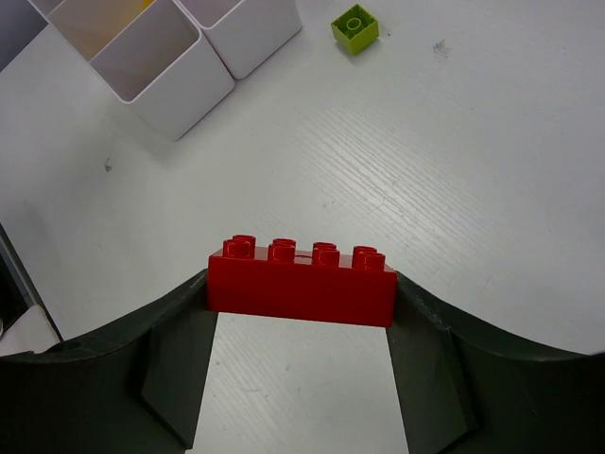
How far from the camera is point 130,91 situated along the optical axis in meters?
0.360

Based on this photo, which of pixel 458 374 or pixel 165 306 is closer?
pixel 458 374

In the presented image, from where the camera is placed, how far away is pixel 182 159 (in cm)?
37.6

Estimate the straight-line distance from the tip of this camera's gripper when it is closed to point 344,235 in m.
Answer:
0.161

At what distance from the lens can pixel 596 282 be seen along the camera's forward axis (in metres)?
0.245

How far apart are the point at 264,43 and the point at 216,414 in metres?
0.337

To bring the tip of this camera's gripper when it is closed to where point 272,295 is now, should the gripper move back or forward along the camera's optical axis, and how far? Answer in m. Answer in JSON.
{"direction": "back", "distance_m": 0.023}

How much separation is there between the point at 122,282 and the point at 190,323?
278 mm

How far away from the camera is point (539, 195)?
0.272 meters

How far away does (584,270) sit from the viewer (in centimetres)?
25.0

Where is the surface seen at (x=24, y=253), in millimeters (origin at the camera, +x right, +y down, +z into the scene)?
(-299, 30, 401)

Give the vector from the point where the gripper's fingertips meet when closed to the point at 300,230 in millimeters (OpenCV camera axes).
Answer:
(1, -17, 168)

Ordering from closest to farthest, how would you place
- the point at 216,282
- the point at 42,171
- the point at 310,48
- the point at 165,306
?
the point at 165,306, the point at 216,282, the point at 310,48, the point at 42,171

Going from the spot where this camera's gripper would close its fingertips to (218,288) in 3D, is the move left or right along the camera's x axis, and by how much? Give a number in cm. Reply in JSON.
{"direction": "left", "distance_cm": 2.8}

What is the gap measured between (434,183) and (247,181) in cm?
16.4

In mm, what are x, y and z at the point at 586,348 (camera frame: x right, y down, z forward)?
(184, 79, 236)

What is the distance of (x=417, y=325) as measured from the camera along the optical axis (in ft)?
0.326

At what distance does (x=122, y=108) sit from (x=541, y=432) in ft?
1.546

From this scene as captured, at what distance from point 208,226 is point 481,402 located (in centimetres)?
30.4

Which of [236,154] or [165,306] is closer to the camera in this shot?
[165,306]

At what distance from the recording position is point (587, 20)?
0.302m

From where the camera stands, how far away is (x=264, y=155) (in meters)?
0.350

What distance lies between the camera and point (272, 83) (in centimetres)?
37.4

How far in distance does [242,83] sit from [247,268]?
1.007 ft

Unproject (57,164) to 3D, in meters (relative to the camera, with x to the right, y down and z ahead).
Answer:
(-0.281, -0.071, 0.428)

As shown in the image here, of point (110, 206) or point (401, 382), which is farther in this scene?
point (110, 206)

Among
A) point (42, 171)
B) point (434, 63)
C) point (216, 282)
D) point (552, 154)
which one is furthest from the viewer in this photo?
point (42, 171)
